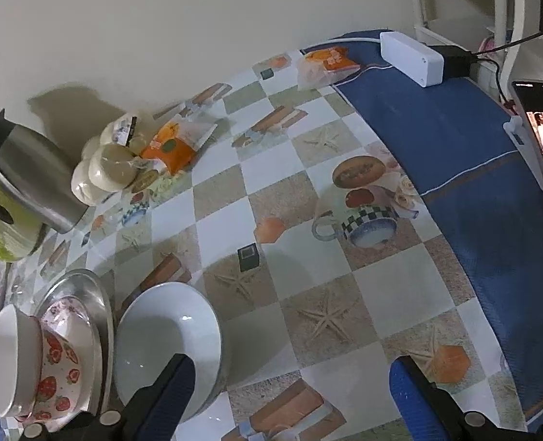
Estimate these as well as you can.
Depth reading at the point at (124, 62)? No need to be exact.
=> 0.42 m
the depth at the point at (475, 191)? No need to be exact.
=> 0.23 m
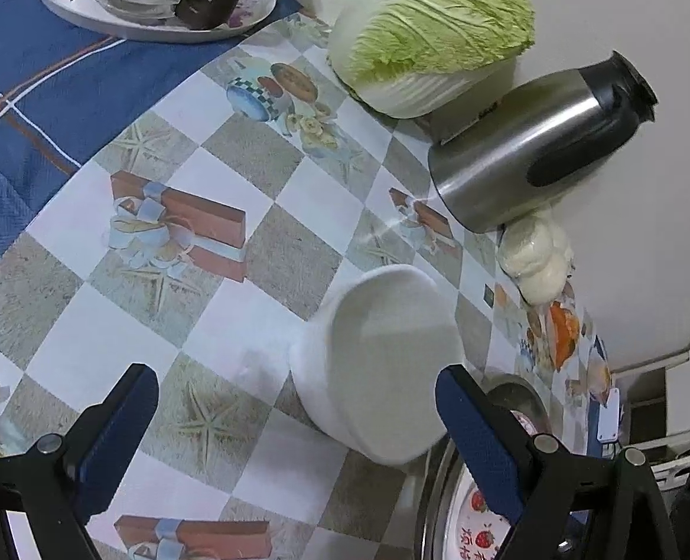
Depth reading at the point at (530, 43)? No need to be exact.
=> 0.25 m
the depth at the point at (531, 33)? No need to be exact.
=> 0.25 m
